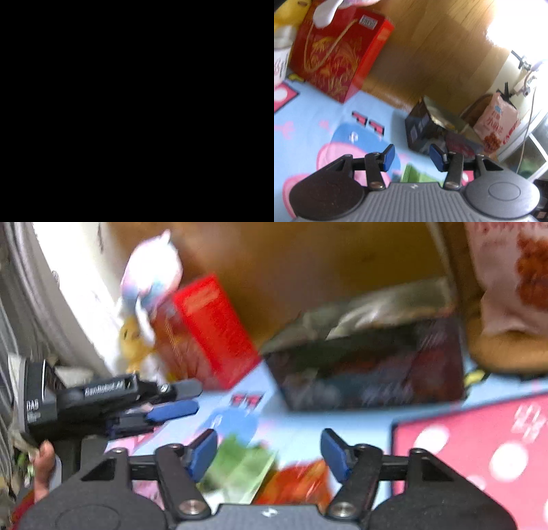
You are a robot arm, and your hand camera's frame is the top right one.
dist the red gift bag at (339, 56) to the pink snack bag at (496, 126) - 0.508 m
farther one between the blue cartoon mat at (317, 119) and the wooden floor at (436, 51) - The wooden floor
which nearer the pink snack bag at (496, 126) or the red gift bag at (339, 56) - The red gift bag
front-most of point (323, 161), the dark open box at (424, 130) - Point (323, 161)
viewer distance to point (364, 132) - 0.213 m
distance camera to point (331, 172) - 0.060 m
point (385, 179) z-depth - 0.167 m
